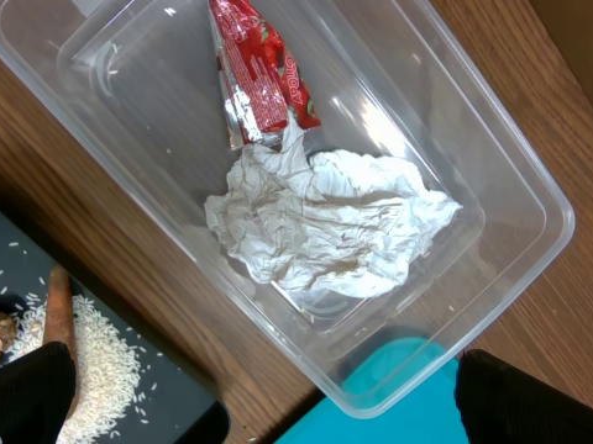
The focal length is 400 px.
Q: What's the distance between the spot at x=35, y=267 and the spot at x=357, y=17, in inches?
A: 12.3 inches.
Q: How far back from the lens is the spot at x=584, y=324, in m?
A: 0.396 metres.
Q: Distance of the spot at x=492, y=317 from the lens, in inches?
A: 9.8 inches.
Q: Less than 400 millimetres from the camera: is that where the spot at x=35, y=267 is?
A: Yes.
